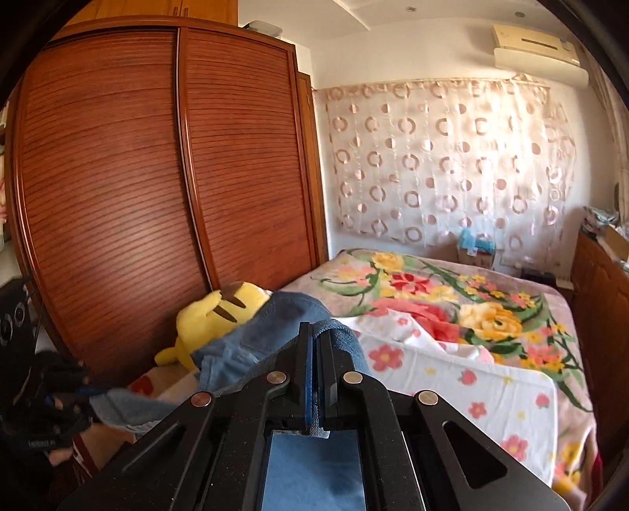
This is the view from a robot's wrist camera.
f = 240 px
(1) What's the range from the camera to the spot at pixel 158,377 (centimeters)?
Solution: about 62.7 cm
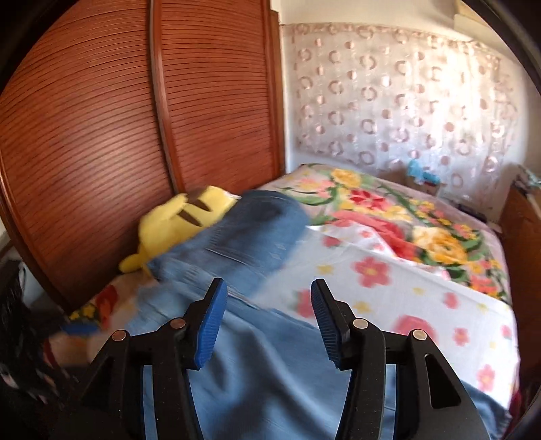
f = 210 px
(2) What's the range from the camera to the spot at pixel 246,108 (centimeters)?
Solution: about 91.9 cm
